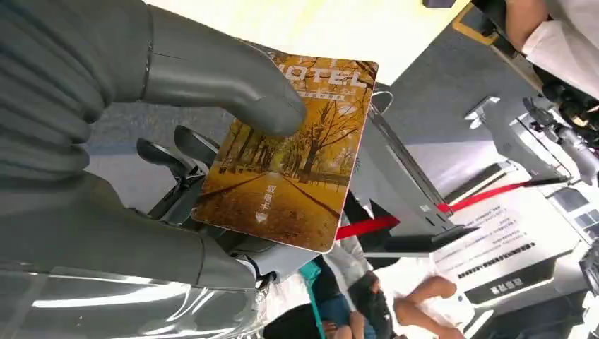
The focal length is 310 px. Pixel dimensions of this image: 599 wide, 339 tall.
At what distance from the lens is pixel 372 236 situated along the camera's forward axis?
1375mm

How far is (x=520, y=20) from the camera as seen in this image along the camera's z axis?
2.360 feet

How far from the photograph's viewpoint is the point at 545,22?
70.9 centimetres

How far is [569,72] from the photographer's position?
2.284 ft

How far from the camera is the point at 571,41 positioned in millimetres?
682

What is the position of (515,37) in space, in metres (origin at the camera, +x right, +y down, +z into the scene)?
(0.543, -0.340, 0.762)

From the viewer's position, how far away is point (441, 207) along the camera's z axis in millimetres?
1696

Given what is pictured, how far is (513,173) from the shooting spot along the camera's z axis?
615.7cm

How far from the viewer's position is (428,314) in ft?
6.31

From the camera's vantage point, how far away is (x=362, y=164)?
4.692 feet
